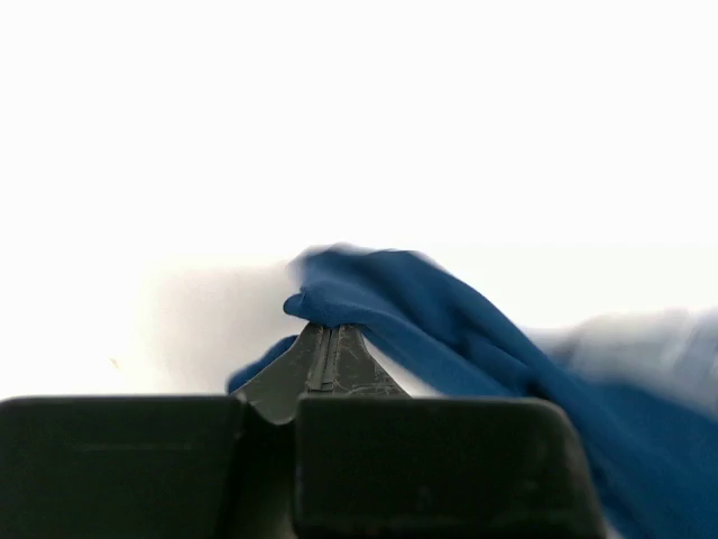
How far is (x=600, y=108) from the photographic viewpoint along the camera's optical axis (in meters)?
0.30

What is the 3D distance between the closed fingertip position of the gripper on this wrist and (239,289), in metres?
0.17

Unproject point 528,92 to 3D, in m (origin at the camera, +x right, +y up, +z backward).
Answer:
(0.122, 0.124, -0.298)

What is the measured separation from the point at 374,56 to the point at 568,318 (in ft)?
0.74

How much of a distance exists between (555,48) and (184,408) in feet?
1.13

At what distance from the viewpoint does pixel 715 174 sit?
12.31 inches

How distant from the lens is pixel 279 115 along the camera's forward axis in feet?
0.95

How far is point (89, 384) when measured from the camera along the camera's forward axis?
0.979ft

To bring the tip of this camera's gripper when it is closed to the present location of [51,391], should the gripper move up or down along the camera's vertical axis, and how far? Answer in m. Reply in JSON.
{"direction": "down", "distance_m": 0.063}

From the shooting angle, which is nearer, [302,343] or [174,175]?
[302,343]

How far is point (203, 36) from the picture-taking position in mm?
282

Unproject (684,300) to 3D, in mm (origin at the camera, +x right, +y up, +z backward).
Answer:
(246, -20, -320)

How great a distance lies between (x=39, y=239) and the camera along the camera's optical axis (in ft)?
0.94

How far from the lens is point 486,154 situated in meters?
0.30

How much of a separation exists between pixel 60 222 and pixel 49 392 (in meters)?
0.12

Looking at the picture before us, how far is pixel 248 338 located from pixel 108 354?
0.10 metres

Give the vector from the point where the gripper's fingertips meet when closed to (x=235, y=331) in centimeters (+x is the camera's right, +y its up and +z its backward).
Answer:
(-7.4, -2.3, -15.2)

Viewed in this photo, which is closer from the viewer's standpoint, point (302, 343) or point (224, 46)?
point (302, 343)

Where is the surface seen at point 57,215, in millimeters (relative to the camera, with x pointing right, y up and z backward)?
(-192, 39, -286)

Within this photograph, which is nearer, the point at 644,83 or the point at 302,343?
the point at 302,343

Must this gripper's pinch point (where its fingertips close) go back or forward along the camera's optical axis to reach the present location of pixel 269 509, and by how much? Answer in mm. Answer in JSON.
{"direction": "back", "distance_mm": 92}

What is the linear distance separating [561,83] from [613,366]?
19.9 centimetres

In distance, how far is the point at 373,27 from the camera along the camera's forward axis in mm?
288

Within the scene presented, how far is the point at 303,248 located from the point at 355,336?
18.6cm

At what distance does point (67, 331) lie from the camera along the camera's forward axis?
294 mm
